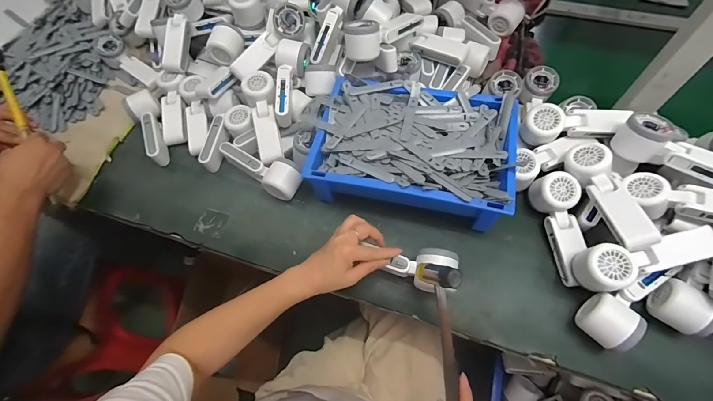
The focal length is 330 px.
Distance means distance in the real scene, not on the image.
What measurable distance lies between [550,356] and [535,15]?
71.9 cm

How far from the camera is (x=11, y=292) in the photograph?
1.548ft

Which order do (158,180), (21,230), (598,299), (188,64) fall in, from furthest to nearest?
(188,64) > (158,180) > (21,230) > (598,299)

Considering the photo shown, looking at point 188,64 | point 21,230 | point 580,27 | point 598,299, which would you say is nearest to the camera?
point 598,299

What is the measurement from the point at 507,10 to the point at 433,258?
1.780ft

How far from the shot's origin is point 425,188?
467 millimetres

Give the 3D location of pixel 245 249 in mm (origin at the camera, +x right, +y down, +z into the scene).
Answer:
(-183, 80, 543)

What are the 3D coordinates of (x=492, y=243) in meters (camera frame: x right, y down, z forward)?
(0.210, 0.066, 0.510)

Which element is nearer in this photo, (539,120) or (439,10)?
(539,120)

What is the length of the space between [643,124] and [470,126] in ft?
0.76

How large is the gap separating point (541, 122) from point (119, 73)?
0.88m

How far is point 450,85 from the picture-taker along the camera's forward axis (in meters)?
0.60

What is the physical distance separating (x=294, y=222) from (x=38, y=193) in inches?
15.72

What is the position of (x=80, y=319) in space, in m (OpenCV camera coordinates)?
(-0.616, 0.265, 0.736)

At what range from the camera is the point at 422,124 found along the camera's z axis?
530 mm

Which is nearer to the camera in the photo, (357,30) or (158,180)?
(357,30)

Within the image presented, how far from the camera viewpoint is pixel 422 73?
62.4 centimetres

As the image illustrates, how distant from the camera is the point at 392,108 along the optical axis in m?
0.55

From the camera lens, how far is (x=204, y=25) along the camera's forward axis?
670 millimetres

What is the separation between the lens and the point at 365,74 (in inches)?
25.31

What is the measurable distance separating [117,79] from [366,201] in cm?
63.7

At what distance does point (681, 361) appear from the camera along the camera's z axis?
43.0cm

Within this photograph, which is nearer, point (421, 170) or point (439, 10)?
point (421, 170)
